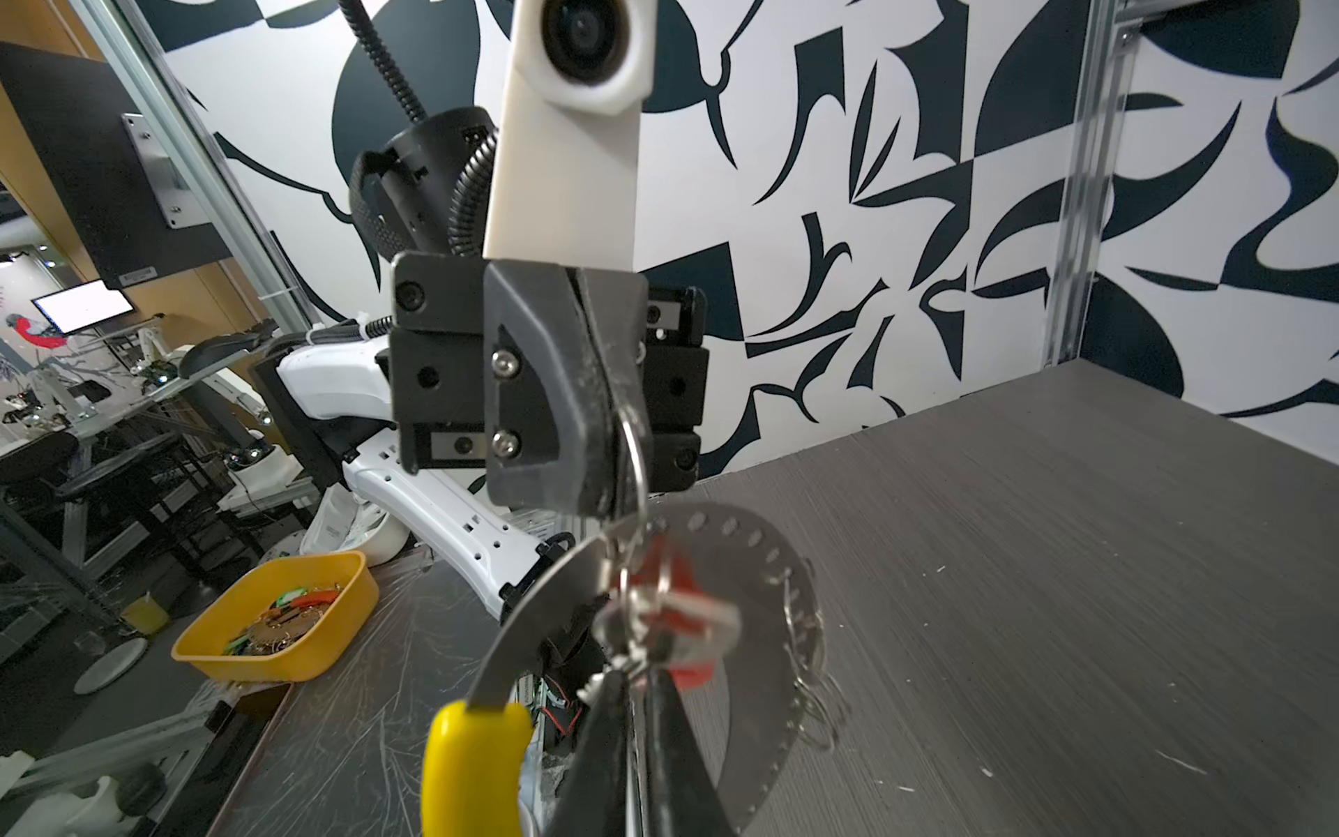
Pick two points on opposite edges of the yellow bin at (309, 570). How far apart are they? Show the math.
Actual size ≈ 25.5 cm
Edge pixels: (188, 628), (370, 612)
Size in pixels = sqrt((370 - 188)^2 + (628 - 612)^2) = 183 px
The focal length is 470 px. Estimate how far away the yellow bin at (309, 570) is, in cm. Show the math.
Depth = focal length * actual size / size in pixels = 470 * 25.5 / 183 = 65.5 cm
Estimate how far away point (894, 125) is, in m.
0.578
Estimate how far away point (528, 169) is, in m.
0.137
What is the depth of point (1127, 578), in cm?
41.7
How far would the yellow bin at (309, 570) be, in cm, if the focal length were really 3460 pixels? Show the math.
Depth = focal length * actual size / size in pixels = 3460 * 25.5 / 183 = 482.1 cm
